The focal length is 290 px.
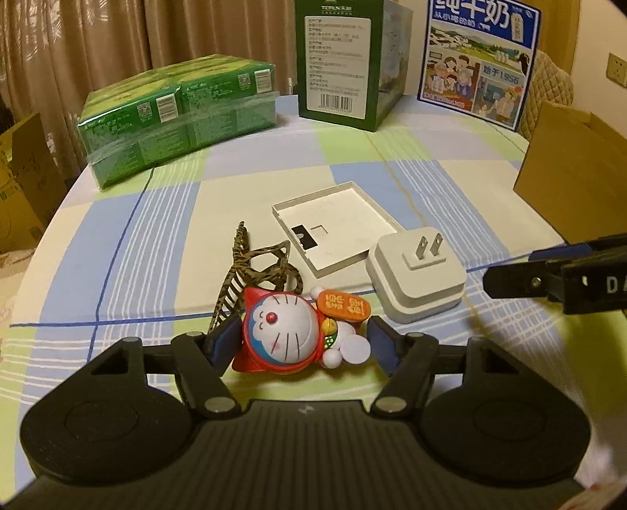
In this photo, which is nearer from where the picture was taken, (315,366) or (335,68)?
(315,366)

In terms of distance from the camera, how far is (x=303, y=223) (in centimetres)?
25.5

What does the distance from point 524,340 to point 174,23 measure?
1.429m

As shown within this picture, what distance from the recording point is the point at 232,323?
0.130m

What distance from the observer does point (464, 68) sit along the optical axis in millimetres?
428

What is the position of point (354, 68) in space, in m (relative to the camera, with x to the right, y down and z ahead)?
(0.065, -0.245, 0.338)

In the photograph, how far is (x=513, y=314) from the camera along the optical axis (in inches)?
7.34

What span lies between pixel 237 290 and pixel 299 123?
308 mm

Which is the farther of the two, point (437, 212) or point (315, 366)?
point (437, 212)

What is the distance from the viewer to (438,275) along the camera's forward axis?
18.4 cm

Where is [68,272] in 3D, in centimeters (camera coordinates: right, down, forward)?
(-23.1, 2.2, 21.5)

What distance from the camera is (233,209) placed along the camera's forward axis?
273mm

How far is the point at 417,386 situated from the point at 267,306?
0.083m

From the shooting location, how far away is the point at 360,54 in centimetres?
32.0

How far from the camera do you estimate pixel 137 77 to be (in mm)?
368

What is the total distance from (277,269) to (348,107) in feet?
0.987

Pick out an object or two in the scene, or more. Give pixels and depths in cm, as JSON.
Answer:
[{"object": "checked tablecloth", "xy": [165, 220], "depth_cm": 26.3}, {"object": "white plug adapter", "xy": [417, 275], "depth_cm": 18.4}, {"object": "shallow white tray-like lid", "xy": [337, 228], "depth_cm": 25.2}]

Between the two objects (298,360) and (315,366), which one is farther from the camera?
(315,366)
